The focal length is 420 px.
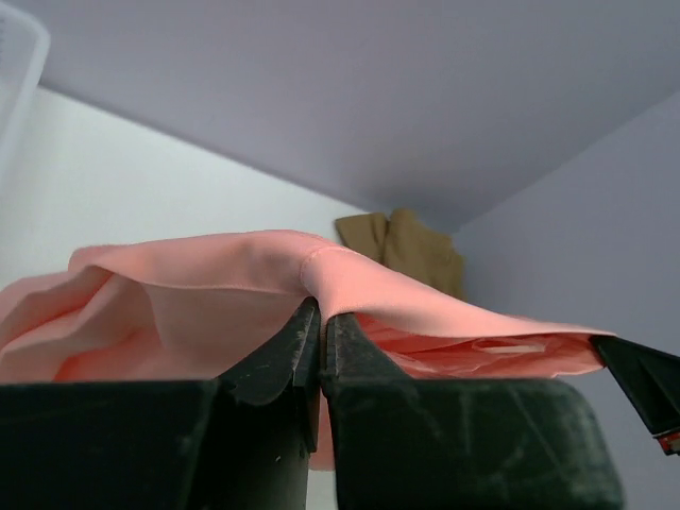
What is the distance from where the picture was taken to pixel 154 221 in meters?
0.642

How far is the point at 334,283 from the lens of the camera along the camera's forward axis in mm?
137

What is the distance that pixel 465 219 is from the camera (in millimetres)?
1058

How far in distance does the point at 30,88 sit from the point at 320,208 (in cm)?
52.0

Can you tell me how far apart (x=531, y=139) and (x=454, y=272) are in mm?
325

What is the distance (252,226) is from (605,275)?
663mm

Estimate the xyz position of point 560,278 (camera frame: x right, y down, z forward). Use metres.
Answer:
(0.444, 0.037, 0.843)

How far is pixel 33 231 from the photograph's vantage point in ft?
1.742

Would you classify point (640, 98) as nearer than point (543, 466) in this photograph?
No

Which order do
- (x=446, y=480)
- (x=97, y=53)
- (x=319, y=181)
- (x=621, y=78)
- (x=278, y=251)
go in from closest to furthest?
(x=446, y=480) < (x=278, y=251) < (x=97, y=53) < (x=621, y=78) < (x=319, y=181)

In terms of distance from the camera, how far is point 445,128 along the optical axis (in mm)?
783

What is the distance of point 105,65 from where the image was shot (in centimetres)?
62.7

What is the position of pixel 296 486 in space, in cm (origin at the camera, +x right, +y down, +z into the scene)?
(-0.9, 4.3, 7.9)

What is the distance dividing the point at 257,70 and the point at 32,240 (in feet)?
1.312

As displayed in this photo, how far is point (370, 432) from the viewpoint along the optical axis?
0.032m

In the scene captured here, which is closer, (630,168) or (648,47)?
(648,47)

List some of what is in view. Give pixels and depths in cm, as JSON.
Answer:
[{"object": "pink skirt", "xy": [214, 281], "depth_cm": 16.8}]

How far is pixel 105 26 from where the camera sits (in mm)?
575
